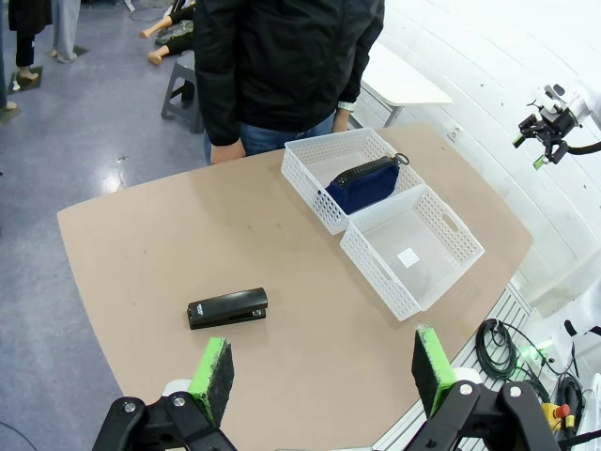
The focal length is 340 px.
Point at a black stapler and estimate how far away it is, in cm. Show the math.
Location: (227, 306)
Opposite edges: (187, 316), (267, 302)
Size in pixels = √((267 − 187)² + (316 − 302)²) = 81 px
True size ≈ 11.7 cm
Distance = focal length × true size / size in pixels = 340 × 11.7 / 81 = 49.1 cm
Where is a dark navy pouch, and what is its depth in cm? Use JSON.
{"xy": [366, 183], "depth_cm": 70.4}
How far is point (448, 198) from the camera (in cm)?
92.1
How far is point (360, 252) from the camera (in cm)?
62.5
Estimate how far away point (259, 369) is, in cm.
47.3
